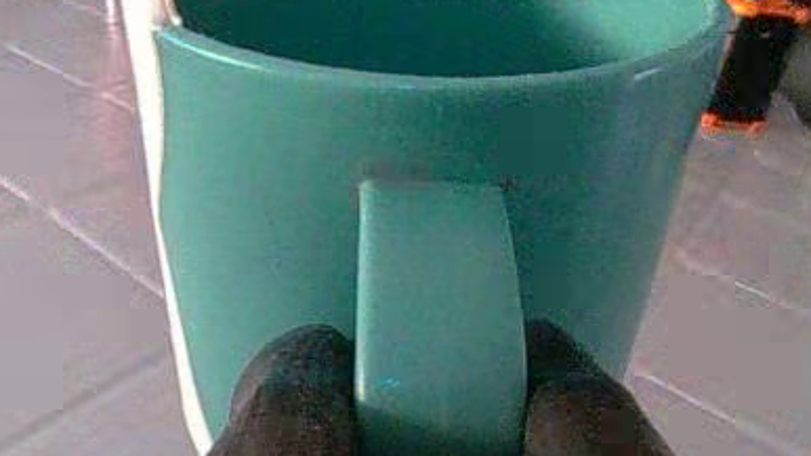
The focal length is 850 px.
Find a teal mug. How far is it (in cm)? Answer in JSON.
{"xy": [419, 129], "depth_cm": 8.8}
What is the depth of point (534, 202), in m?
0.096
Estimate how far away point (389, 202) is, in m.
0.089
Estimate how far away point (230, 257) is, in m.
0.111
